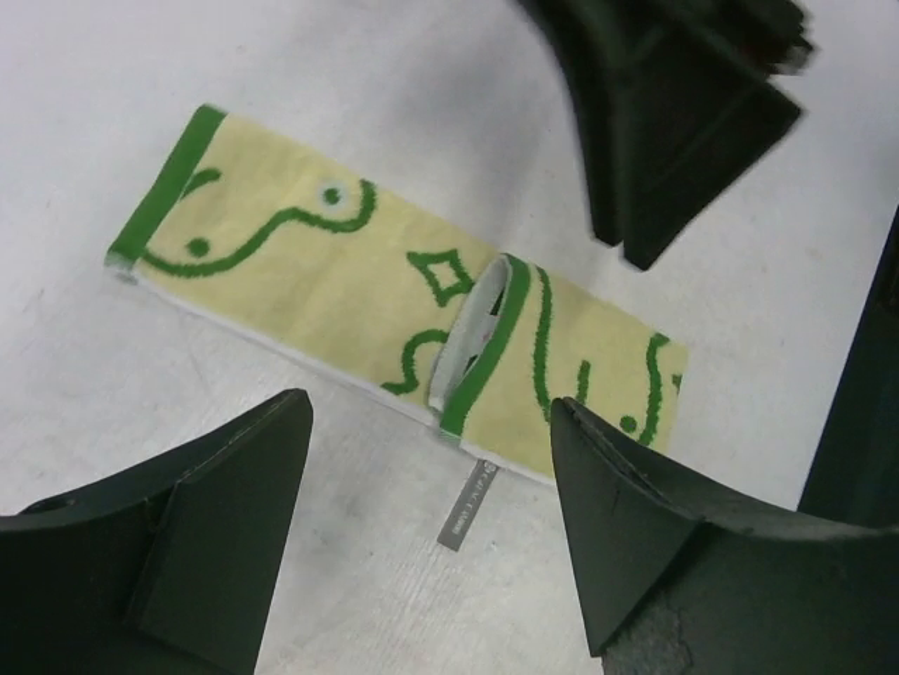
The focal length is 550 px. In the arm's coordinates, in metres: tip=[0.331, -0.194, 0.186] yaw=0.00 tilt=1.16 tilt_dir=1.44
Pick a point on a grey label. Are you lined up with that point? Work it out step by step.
Grey label: pixel (467, 506)
Where the gripper would land if lowered straight down: (356, 447)
Gap right in the image: about 0.066 m
Gap up in the image: about -0.033 m
Image right, in the arm's axes = (cos(yaw), sin(yaw)) = (cos(0.00), sin(0.00)) = (1.000, 0.000)
Image up, in the arm's axes = (-sin(yaw), cos(yaw)) = (0.000, 1.000)
Move = gap right * image right + gap up * image up = 0.066 * (1.000, 0.000) + (-0.033) * (0.000, 1.000) = (0.066, -0.033) m
New position = tip + move = (0.331, -0.194) + (0.066, -0.033) = (0.397, -0.227) m
Distance to move = sqrt(0.066^2 + (-0.033)^2) = 0.074 m
Lined up (within 0.02 m)? 0.074 >= 0.02, so no
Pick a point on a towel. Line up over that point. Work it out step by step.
Towel: pixel (263, 238)
Where the gripper would land if lowered straight down: (356, 447)
Gap right in the image: about -0.060 m
Gap up in the image: about 0.117 m
Image right, in the arm's axes = (cos(yaw), sin(yaw)) = (cos(0.00), sin(0.00)) = (1.000, 0.000)
Image up, in the arm's axes = (-sin(yaw), cos(yaw)) = (0.000, 1.000)
Move = gap right * image right + gap up * image up = -0.060 * (1.000, 0.000) + 0.117 * (0.000, 1.000) = (-0.060, 0.117) m
New position = tip + move = (0.331, -0.194) + (-0.060, 0.117) = (0.271, -0.077) m
Distance to move = sqrt((-0.060)^2 + 0.117^2) = 0.131 m
Lined up already (within 0.02 m)? 0.131 >= 0.02, so no
